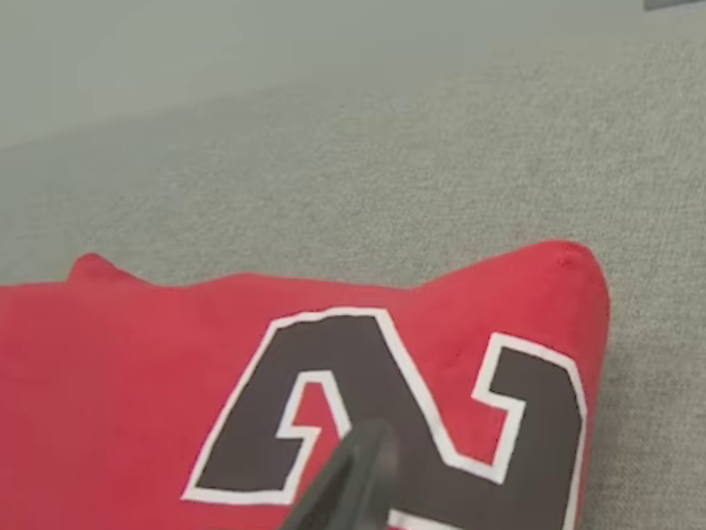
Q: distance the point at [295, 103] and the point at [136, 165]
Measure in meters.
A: About 0.089 meters.
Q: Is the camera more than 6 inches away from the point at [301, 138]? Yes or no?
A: Yes.
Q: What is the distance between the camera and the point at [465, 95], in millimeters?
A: About 333 millimeters.
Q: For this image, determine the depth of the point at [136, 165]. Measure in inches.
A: About 17.6 inches.
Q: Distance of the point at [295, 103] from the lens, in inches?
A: About 16.5 inches.
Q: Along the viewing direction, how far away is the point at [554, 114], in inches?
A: About 11.2 inches.
